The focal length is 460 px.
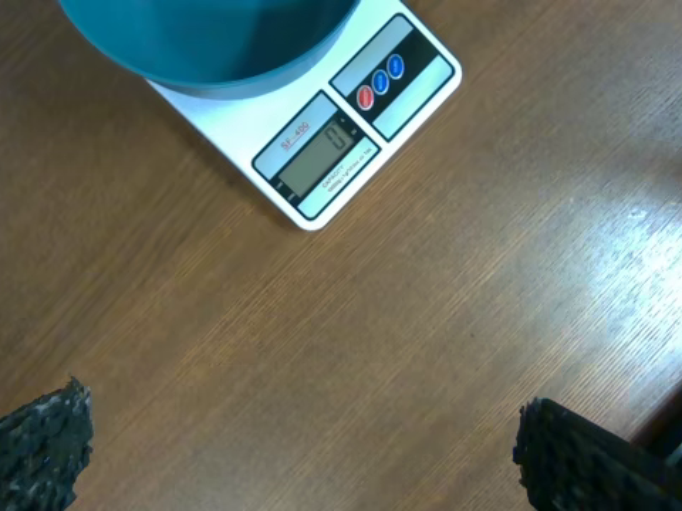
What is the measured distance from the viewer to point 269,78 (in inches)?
8.66

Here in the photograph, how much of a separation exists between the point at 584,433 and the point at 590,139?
30.2 cm

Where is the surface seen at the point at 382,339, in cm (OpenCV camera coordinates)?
(2.8, 5.7, 31.4)

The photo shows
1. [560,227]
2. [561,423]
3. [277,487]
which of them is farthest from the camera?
[560,227]

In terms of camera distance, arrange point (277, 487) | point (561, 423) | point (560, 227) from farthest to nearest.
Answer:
point (560, 227) > point (277, 487) > point (561, 423)

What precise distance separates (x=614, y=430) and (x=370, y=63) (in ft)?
0.969

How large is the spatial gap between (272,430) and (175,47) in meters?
0.255

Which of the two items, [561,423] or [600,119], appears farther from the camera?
[600,119]

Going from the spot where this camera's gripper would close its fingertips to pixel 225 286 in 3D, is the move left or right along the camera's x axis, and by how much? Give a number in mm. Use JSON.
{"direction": "left", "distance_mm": 72}

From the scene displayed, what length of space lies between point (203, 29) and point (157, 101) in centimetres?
6.4

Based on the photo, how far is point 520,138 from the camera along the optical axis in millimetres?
327

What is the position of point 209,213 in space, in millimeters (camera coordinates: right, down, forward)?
(-91, -29, 313)

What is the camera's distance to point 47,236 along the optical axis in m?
0.306

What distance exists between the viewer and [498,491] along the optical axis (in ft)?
1.028

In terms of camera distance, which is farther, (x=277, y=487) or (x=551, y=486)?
(x=277, y=487)

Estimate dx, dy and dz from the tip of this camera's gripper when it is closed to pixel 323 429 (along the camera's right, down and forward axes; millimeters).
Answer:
(-5, 83, 214)

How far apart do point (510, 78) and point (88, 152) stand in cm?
29.9

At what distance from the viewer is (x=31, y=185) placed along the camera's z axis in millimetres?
307

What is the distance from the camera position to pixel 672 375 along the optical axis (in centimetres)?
32.5

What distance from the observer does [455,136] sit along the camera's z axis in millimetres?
325

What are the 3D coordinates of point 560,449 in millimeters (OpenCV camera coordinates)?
(40, 36, 87)

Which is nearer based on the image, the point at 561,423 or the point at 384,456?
the point at 561,423

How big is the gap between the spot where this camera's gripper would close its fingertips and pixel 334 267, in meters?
0.222

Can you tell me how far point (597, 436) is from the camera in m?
0.079

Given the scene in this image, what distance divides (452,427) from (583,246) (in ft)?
0.502

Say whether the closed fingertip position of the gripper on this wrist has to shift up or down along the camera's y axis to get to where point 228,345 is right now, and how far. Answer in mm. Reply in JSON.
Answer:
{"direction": "down", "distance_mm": 27}

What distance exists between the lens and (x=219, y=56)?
0.282 m
